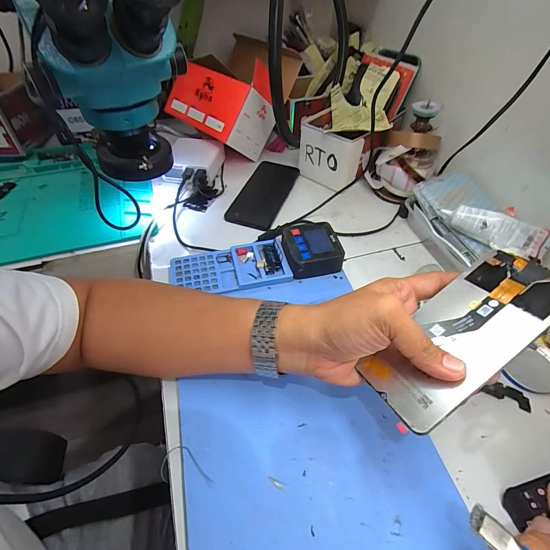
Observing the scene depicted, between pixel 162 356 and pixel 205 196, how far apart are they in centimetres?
30.2

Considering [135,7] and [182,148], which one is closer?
[135,7]

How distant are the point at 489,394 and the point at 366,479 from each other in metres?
0.16

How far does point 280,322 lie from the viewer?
0.26 metres

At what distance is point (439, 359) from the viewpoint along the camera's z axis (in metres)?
0.22

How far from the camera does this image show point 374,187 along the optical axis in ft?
1.76

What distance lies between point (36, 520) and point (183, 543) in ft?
0.78

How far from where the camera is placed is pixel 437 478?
274mm

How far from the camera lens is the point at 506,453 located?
0.975 feet

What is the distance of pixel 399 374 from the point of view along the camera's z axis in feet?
0.80

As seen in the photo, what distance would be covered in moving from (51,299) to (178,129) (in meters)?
0.50

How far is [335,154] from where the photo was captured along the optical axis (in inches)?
19.90

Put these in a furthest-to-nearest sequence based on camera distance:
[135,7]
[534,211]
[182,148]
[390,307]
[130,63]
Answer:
[182,148] > [534,211] > [130,63] > [135,7] > [390,307]

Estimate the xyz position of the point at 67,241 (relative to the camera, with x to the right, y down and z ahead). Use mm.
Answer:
(-297, -48, 458)

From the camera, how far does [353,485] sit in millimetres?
269

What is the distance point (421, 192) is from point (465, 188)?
5.7 centimetres

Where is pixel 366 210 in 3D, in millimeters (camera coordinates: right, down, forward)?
(147, -103, 514)

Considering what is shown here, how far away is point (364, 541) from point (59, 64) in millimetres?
464

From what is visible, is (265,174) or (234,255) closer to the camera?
(234,255)

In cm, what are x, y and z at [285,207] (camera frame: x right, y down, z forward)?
(1.6, -10.6, 50.1)

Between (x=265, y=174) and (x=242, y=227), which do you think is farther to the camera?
(x=265, y=174)

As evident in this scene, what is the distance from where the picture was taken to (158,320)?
28.9 cm

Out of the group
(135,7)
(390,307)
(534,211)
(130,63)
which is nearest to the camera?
(390,307)
